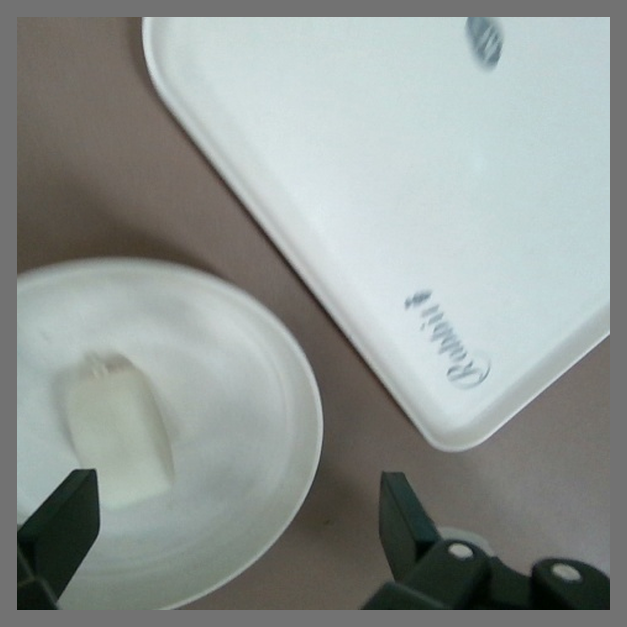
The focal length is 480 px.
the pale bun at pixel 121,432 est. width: 0.045 metres
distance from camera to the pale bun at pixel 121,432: 0.236 metres
